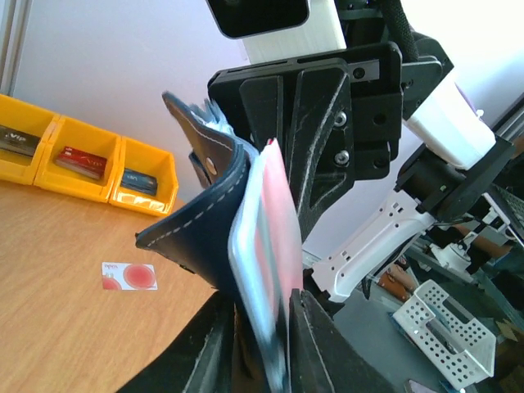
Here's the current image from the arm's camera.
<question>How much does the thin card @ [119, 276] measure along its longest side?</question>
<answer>About 8.3 cm</answer>
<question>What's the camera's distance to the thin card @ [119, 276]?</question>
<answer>About 51.2 cm</answer>
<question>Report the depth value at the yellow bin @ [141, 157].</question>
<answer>About 73.8 cm</answer>
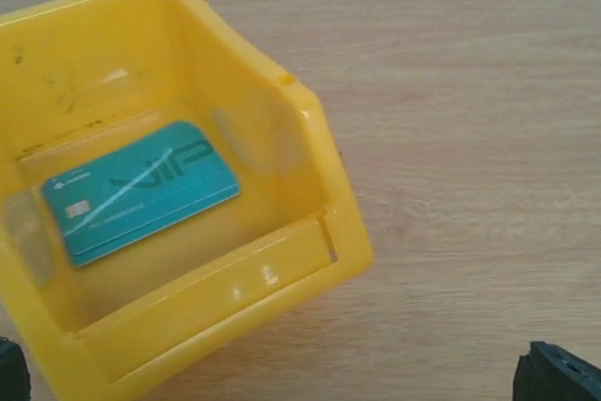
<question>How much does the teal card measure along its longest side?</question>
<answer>About 8.6 cm</answer>
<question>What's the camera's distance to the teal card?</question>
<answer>About 26.3 cm</answer>
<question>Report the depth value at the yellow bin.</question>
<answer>About 26.6 cm</answer>
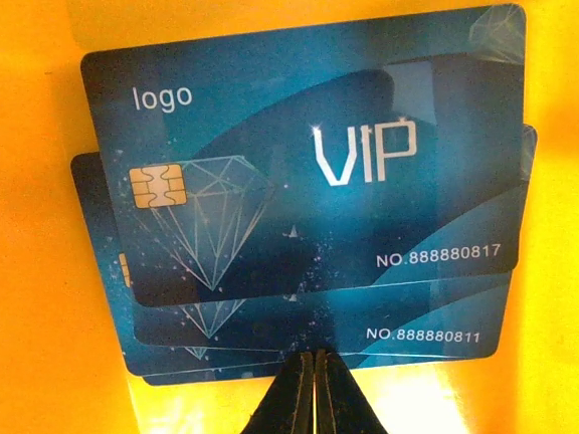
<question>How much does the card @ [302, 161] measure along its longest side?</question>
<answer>About 8.6 cm</answer>
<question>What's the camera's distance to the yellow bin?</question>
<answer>About 9.7 cm</answer>
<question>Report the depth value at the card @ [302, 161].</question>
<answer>About 8.0 cm</answer>
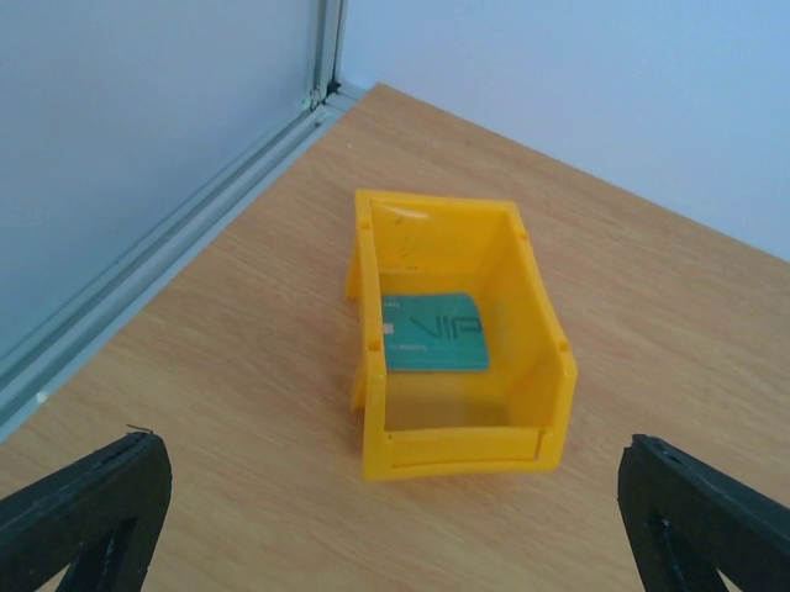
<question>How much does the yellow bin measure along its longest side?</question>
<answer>About 18.2 cm</answer>
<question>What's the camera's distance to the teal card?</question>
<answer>About 35.9 cm</answer>
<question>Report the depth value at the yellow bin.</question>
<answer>About 30.9 cm</answer>
